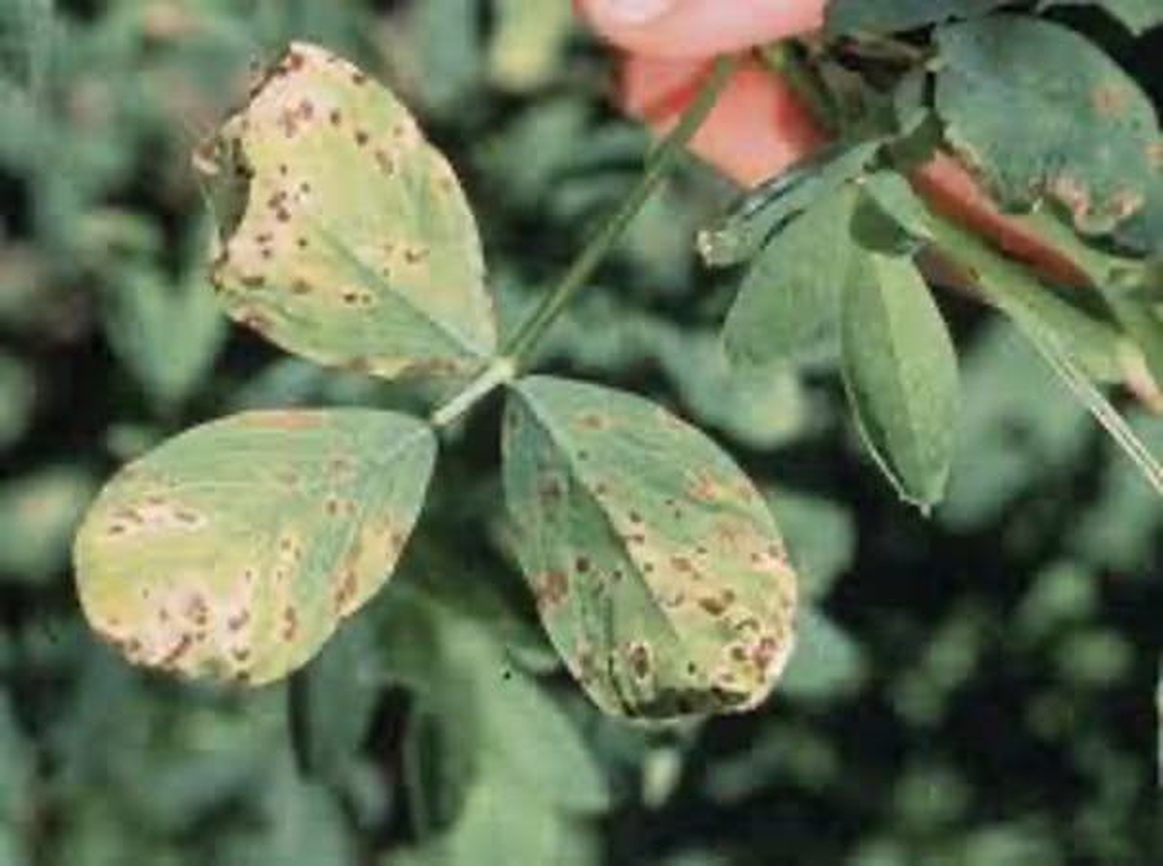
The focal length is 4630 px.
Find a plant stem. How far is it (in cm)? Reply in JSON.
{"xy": [590, 254], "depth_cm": 31.6}
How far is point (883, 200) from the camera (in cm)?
30.2
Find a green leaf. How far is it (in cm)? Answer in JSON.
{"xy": [252, 540], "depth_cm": 29.7}
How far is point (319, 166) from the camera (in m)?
0.307
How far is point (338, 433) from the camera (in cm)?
31.1
